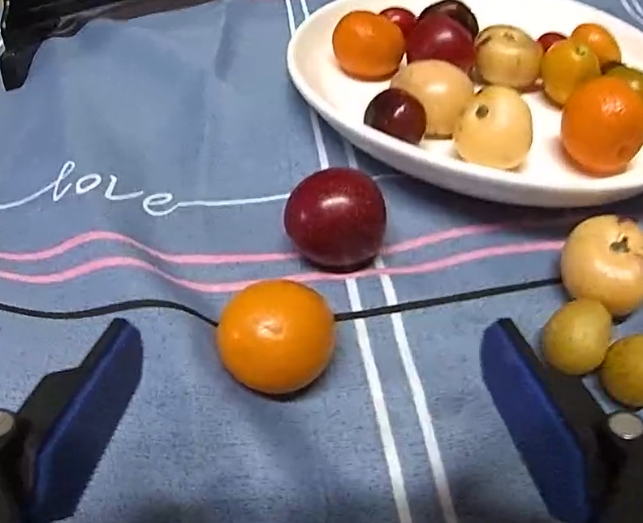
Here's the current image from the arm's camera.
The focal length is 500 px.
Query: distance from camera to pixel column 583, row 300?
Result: around 161 millimetres
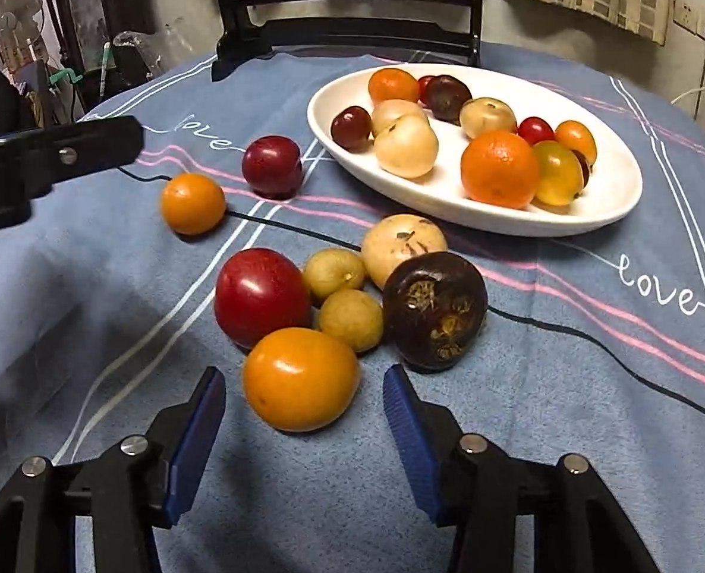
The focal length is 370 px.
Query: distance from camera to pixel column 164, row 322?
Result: around 165 millimetres
